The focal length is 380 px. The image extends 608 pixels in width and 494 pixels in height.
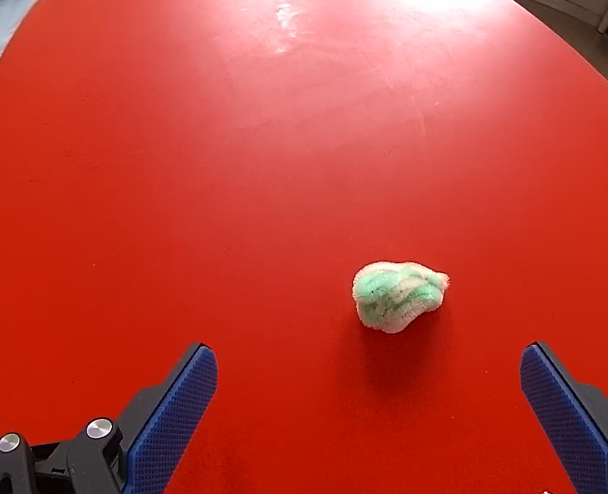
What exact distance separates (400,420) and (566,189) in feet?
0.502

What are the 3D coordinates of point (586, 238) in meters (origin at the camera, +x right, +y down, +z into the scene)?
(0.144, -0.004, 0.154)

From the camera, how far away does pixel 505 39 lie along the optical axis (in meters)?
0.241

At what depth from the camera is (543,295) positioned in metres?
0.141

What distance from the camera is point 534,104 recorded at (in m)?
0.202

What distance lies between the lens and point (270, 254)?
154 mm

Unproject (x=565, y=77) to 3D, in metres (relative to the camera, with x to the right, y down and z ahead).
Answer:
(0.199, -0.136, 0.221)

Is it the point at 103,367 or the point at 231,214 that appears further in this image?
the point at 231,214

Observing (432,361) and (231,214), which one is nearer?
(432,361)

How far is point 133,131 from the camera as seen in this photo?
0.622ft

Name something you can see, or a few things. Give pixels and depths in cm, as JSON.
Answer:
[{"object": "glossy red worktop", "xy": [243, 125], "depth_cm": 18.8}]

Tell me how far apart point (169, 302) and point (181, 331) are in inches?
0.51

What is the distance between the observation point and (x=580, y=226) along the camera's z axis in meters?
0.158

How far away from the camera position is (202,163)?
176 mm

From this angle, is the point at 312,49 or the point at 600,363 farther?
the point at 312,49

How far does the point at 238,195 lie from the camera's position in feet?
0.549

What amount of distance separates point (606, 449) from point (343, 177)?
0.487ft

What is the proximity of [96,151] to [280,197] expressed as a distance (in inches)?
4.44
